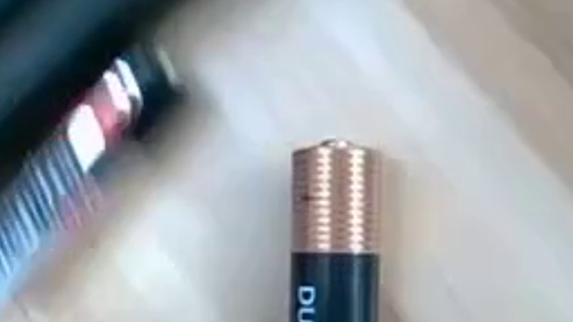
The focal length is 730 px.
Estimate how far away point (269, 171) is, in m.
0.120
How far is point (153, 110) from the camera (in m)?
0.117
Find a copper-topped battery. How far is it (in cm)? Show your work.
Pixel: (336, 166)
Edges: (336, 139), (336, 251)
Span in the image = 251 − 139 = 112 px
Real span ≈ 1.7 cm
Distance = focal length × real span / span in the image = 730 × 1.7 / 112 = 11.1 cm
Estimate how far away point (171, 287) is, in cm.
12.4
